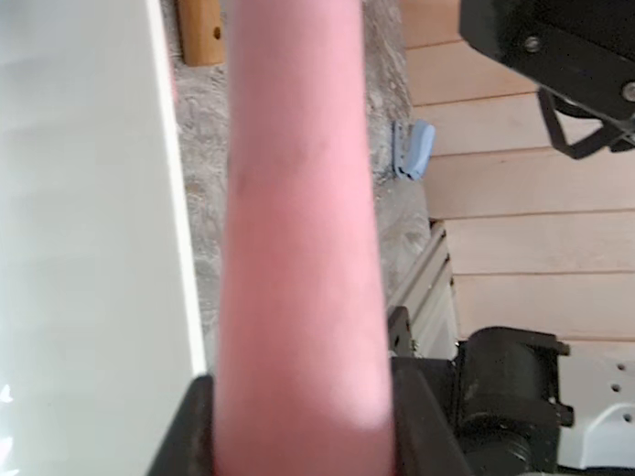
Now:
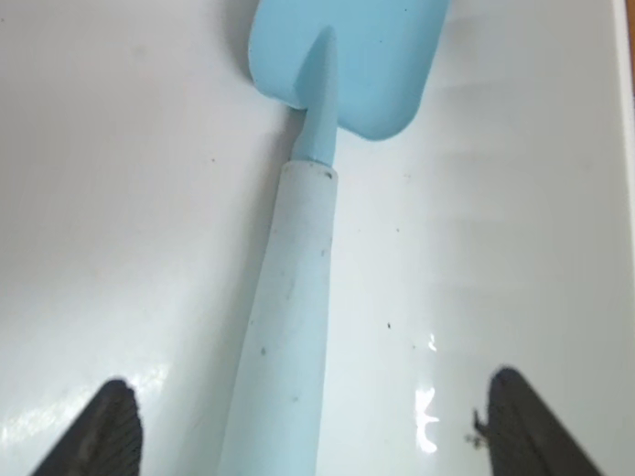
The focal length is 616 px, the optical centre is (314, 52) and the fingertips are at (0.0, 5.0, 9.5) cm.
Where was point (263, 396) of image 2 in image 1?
out of view
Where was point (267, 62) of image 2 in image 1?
out of view
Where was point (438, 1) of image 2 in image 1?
out of view
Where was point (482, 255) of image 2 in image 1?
[47, 226]
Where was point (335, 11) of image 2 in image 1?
out of view
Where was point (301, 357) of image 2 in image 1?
out of view
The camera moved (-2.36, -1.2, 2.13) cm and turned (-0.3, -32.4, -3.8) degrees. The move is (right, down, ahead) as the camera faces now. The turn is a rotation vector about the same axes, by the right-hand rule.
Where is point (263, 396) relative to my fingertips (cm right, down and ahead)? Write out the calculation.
Match in image 1: out of view, so can't triangulate
Depth by eye ≈ 15.5 cm
Right of the camera ≈ -1.3 cm
Down from the camera ≈ 8.1 cm
Offset = (right, down, depth) − fingertips = (-1.3, 8.1, 15.5) − (0.0, 5.0, 9.5) = (-1.3, 3.1, 6.0) cm
Would closing now pinch that exact spot? no
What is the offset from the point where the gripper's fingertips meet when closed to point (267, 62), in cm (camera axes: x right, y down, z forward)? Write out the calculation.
Match in image 1: out of view, so can't triangulate
Depth by eye ≈ 17.9 cm
Right of the camera = (x − centre x) × depth ÷ focal length = (267 − 314) × 17.9 ÷ 616 = -1.4 cm
Down from the camera = (y − centre y) × depth ÷ focal length = (62 − 52) × 17.9 ÷ 616 = 0.3 cm
Offset = (right, down, depth) − fingertips = (-1.4, 0.3, 17.9) − (0.0, 5.0, 9.5) = (-1.4, -4.7, 8.4) cm
Would closing now pinch that exact spot? no
